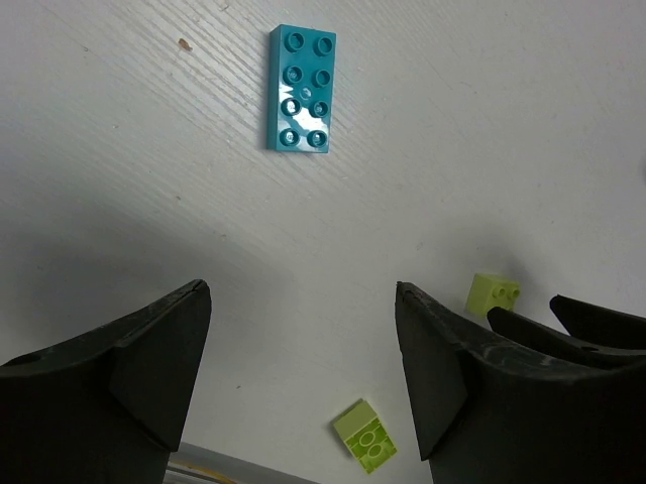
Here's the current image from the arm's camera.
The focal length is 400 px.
- viewer distance to point <259, 441>: 28.8 centimetres
- point <408, 347> z distance from camera: 12.8 centimetres
- lens-to-point <480, 196> distance: 30.3 centimetres
